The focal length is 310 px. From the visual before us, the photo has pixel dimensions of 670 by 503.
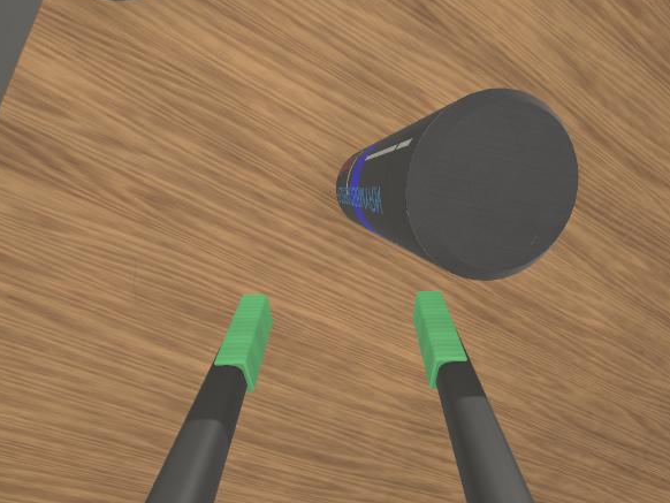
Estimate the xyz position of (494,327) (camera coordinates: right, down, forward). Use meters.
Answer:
(0.130, 0.062, 0.247)

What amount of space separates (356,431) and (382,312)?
0.329 ft

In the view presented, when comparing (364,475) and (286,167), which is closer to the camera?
(286,167)

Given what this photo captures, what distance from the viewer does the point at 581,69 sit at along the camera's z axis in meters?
0.215

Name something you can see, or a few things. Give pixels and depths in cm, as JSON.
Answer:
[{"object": "can", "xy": [469, 184], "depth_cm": 7.9}]

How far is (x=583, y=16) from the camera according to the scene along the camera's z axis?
0.207 m

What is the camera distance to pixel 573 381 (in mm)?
271

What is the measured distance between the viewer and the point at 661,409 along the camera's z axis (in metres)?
0.295

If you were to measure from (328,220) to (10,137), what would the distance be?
0.182 metres

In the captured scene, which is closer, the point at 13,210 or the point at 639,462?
the point at 13,210

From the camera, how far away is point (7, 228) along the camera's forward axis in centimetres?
18.4

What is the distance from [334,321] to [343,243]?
0.058 m

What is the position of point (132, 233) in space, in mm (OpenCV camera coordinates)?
(-124, -12, 194)

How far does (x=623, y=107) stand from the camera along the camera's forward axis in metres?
0.225

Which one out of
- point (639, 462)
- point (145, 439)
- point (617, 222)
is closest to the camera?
point (145, 439)

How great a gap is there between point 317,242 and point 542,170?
14.9 centimetres

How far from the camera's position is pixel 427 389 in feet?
0.819

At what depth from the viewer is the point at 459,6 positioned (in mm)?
194
